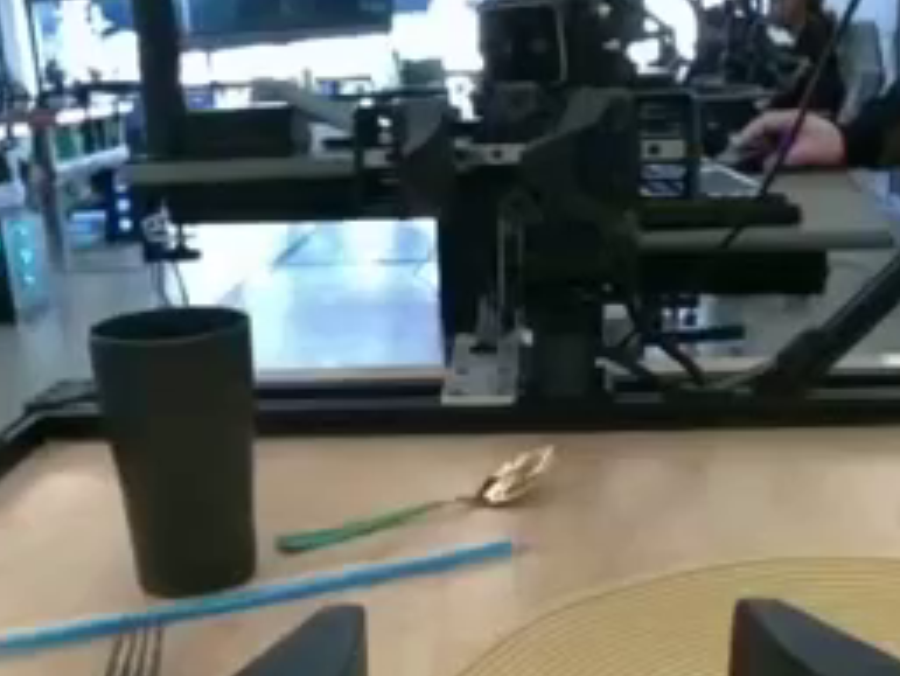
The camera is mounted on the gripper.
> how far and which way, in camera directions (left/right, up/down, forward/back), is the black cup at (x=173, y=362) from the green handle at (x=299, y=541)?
45 mm left, 88 mm up, 98 mm back
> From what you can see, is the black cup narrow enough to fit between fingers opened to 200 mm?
yes
